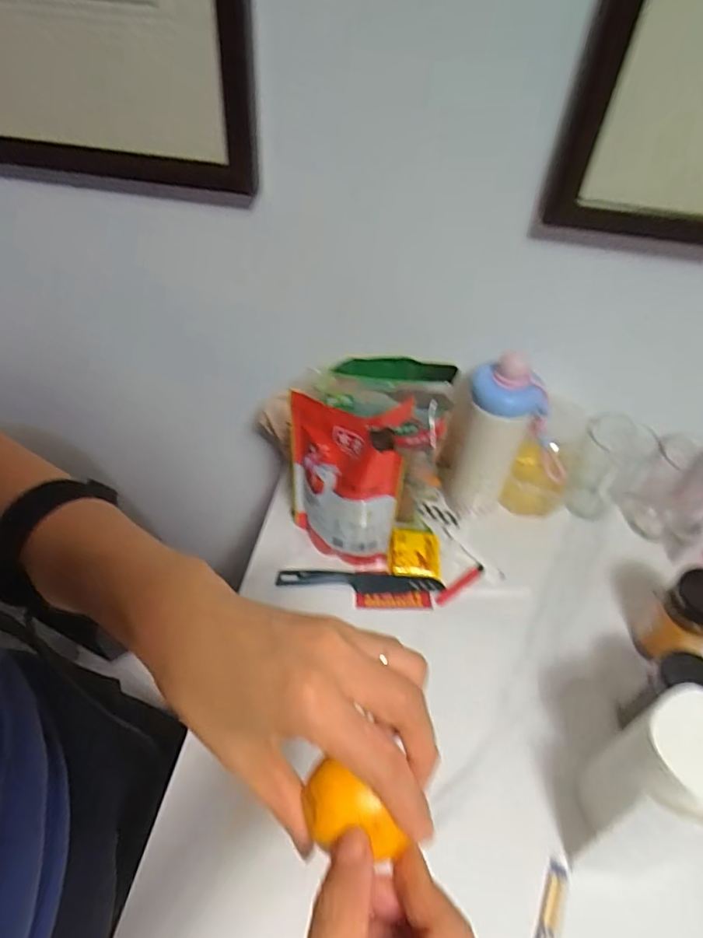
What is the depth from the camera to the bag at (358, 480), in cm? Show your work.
Opposite edges: (351, 413), (351, 565)
Actual span across the line of sight ≈ 17.3 cm
Span in the image = 565 − 413 = 152 px
Focal length ≈ 540 px
Distance from the camera = focal length × actual span ÷ span in the image = 540 × 17.3 ÷ 152 = 61.5 cm
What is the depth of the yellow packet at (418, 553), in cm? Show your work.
Opposite edges: (414, 528), (414, 576)
Actual span across the line of sight ≈ 6.1 cm
Span in the image = 576 − 528 = 48 px
Distance from the camera = focal length × actual span ÷ span in the image = 540 × 6.1 ÷ 48 = 68.6 cm
